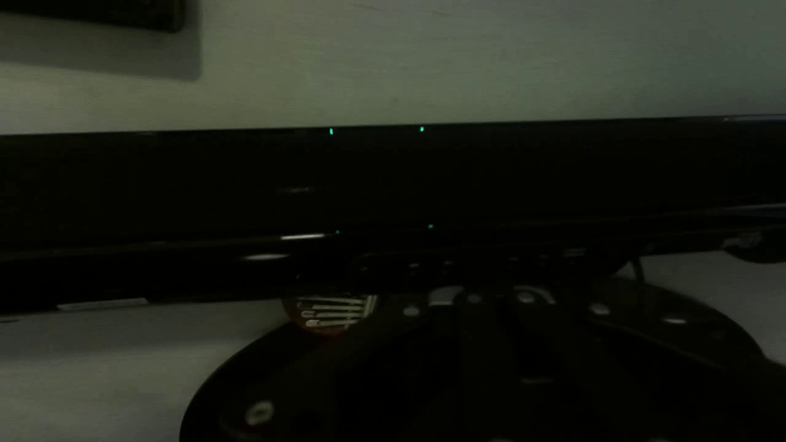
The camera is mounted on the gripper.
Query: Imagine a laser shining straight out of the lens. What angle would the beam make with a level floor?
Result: Roughly 69°.
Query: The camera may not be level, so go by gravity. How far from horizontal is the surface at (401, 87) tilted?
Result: Roughly 0°.
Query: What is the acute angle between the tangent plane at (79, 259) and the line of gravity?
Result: Roughly 83°.
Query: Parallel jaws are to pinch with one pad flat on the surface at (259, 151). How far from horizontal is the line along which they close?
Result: Roughly 33°.
